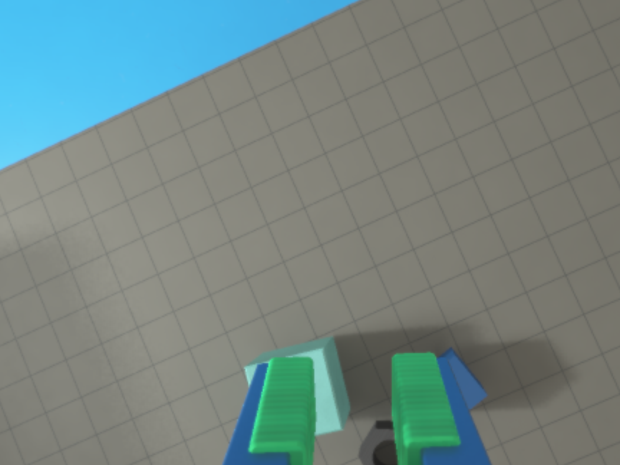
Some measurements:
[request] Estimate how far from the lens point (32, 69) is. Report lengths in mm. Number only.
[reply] 1171
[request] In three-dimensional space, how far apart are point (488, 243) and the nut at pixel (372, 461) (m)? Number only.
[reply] 0.172
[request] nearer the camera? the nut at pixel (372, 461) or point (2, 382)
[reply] nut at pixel (372, 461)
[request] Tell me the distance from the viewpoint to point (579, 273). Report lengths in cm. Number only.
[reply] 41.2
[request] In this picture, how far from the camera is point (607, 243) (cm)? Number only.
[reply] 40.9
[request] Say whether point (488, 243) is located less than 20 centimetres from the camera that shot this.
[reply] No
